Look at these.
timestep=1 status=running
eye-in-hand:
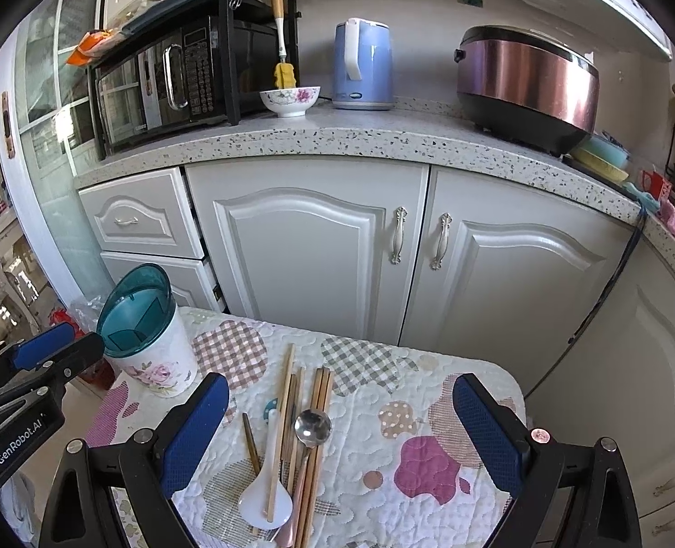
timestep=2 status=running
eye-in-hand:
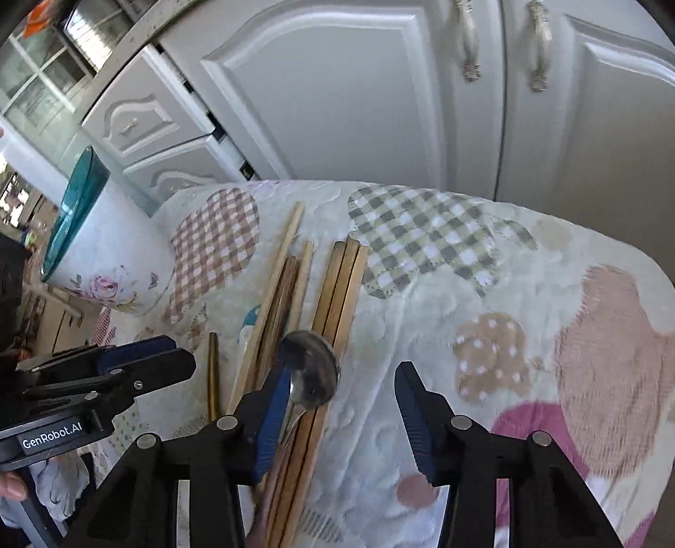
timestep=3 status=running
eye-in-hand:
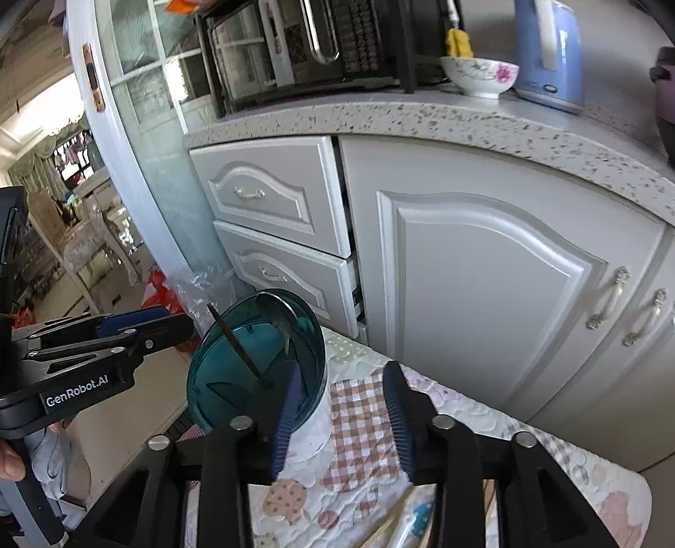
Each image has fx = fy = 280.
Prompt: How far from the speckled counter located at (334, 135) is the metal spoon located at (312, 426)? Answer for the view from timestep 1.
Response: approx 14.4 inches

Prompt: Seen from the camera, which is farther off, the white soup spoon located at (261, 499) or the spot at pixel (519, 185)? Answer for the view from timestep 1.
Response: the spot at pixel (519, 185)

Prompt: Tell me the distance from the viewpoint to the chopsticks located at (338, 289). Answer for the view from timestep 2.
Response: About 6.8 inches.

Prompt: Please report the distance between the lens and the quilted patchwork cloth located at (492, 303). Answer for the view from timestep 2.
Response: The depth is 5.5 inches.

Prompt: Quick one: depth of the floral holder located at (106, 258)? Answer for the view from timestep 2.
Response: About 6.7 inches from the camera.

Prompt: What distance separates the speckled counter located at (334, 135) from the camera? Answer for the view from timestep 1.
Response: It's 14.1 inches away.

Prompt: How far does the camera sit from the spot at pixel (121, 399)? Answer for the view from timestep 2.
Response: Depth: 3.7 inches.

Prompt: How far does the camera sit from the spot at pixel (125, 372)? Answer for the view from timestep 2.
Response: 4.1 inches.

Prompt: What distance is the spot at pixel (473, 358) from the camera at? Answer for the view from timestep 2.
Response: 5.1 inches, roughly.

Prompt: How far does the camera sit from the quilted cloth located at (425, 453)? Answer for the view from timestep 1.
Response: Maybe 10.0 inches.

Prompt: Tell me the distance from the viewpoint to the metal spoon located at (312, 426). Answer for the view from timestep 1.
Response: That's 10.2 inches.

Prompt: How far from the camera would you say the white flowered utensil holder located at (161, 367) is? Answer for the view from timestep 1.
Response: 10.5 inches.

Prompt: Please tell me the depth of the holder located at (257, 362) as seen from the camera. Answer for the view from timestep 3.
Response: The holder located at (257, 362) sits about 9.3 inches away.

